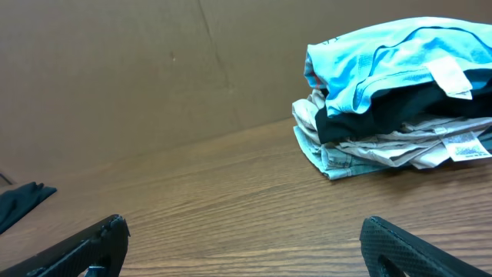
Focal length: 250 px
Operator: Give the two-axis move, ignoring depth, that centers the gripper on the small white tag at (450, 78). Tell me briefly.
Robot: Correction is 23.1 centimeters right and 1.7 centimeters up.
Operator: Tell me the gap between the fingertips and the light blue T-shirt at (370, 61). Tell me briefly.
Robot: 30.4 centimeters from the fingertips.
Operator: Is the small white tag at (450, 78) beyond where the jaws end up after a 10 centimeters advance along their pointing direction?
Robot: Yes
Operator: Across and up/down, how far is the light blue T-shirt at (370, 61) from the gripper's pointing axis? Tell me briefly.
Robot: It's 16.0 centimeters right and 2.7 centimeters up.
